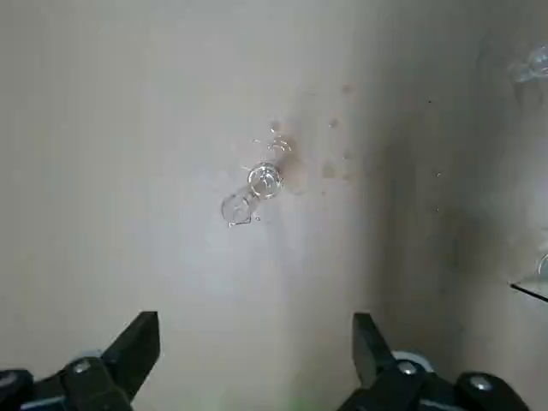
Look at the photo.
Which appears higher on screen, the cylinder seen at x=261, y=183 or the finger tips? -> The cylinder seen at x=261, y=183 is higher in the image.
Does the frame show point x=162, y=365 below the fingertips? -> Yes.
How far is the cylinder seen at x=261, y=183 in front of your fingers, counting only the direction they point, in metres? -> Approx. 0.414m.
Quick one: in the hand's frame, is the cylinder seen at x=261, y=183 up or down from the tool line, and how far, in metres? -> Shift 0.043m up to line up.
